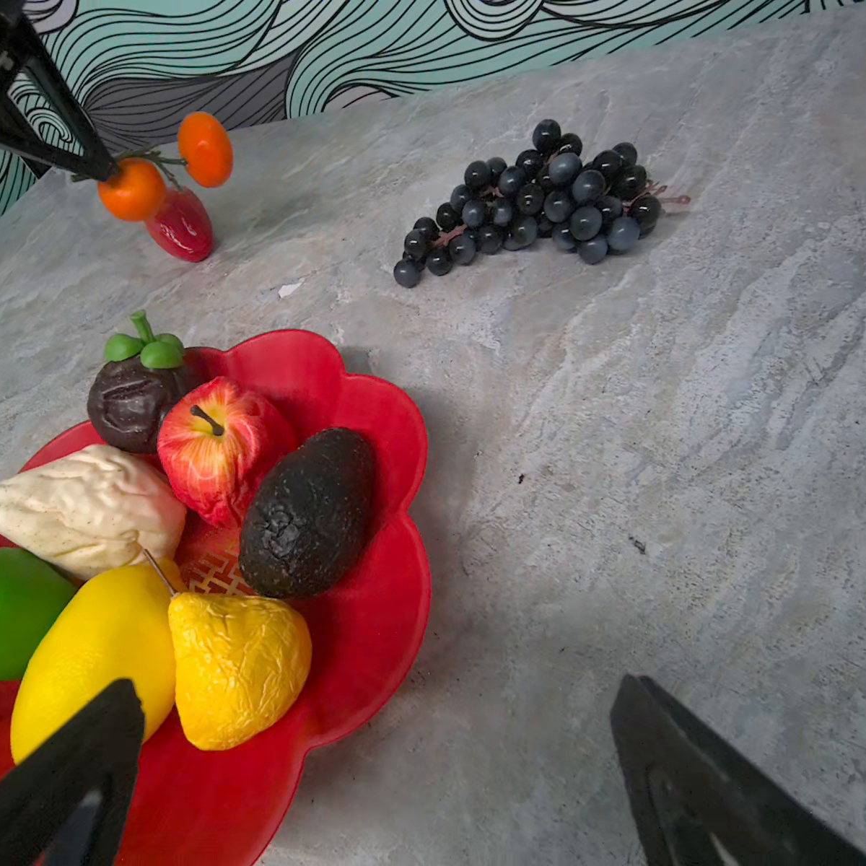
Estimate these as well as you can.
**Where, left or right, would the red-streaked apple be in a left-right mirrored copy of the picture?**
Right

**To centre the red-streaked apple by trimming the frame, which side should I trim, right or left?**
Right

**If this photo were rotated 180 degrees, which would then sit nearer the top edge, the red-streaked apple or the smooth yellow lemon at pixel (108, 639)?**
The smooth yellow lemon

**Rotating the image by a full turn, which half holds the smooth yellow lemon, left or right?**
Left

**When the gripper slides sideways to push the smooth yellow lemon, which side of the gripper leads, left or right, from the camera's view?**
Left

